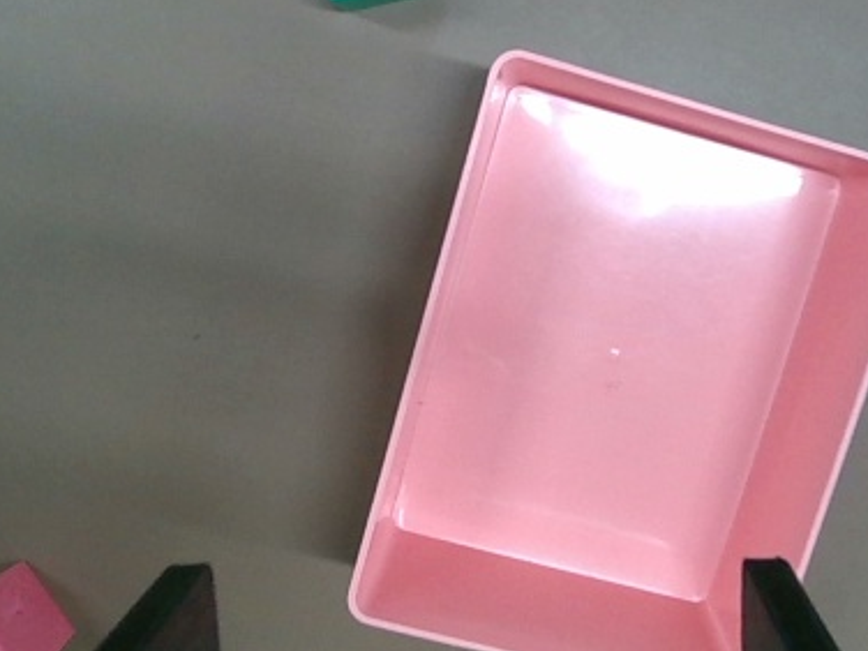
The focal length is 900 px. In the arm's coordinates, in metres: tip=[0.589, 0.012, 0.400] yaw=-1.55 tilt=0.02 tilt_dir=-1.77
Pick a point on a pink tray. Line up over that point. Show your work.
Pink tray: at (668, 278)
Going straight down, the gripper lands at: (504, 266)
Offset right in the image ≈ 0.104 m
Offset up in the image ≈ -0.009 m
Image right, in the arm's axes = (cos(yaw), sin(yaw)) = (cos(-1.55), sin(-1.55)) = (0.021, -1.000)
Image up, in the arm's axes = (-sin(yaw), cos(yaw)) = (1.000, 0.021)
Move = offset right · image right + offset up · image up = 0.104 · (0.021, -1.000) + (-0.009) · (1.000, 0.021) = (-0.007, -0.104) m
Target = tip + move = (0.589, 0.012) + (-0.007, -0.104) = (0.582, -0.092) m
Length of the move = √((-0.007)² + (-0.104)²) = 0.104 m
Lined up already (within 0.02 m)? 0.104 ≥ 0.02, so no
